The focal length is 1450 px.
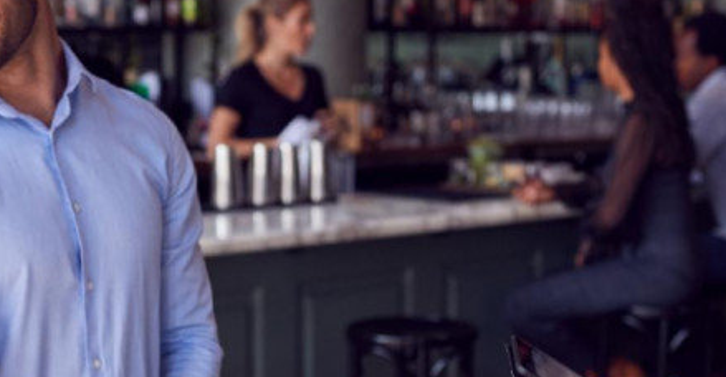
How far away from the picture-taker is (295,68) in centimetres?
601

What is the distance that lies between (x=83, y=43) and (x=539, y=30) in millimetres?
2739

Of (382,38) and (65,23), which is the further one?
(382,38)

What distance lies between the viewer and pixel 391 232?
430 centimetres

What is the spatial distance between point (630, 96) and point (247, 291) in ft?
4.45

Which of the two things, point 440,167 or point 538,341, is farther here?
point 440,167

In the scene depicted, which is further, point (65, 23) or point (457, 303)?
point (65, 23)

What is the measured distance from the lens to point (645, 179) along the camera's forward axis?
4.50 meters

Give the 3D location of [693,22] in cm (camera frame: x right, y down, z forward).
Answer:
(122, -61, 539)

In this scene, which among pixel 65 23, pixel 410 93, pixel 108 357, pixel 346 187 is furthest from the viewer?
pixel 410 93

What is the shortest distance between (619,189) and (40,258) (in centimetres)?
305

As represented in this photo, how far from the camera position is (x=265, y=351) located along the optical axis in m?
4.13

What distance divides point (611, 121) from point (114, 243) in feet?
22.6

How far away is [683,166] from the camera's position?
14.6ft

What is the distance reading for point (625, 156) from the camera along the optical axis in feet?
14.6

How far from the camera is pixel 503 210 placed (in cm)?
466

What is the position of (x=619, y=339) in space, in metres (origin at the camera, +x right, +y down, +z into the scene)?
(0.90, 0.53, 5.07)

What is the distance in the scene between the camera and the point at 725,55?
5373mm

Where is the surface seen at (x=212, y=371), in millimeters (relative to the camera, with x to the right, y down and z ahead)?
(-194, 236, 1865)

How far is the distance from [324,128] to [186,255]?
3.46m

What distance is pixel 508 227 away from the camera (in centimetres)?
483

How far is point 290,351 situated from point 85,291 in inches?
99.4

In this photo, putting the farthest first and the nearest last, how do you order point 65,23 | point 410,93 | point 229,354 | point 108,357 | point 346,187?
point 410,93, point 65,23, point 346,187, point 229,354, point 108,357
